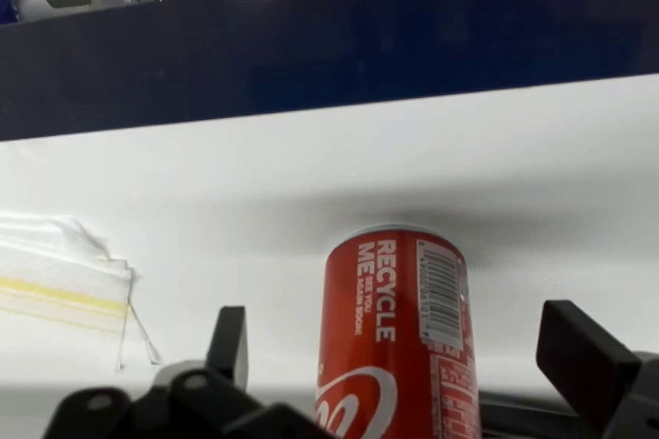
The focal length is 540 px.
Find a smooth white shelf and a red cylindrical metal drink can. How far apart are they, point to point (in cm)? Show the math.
Smooth white shelf: pixel (226, 180), depth ~ 19.4 cm
Red cylindrical metal drink can: pixel (397, 328), depth ~ 18.0 cm
Gap across the image ~ 7.7 cm
Depth gap = 19.4 - 18.0 = 1.4 cm
Straight-line distance = sqrt(gap across the image**2 + depth gap**2) = sqrt(7.7**2 + 1.4**2) = 7.8 cm
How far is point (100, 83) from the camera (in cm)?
19.4
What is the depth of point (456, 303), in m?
0.194
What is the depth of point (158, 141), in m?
0.180
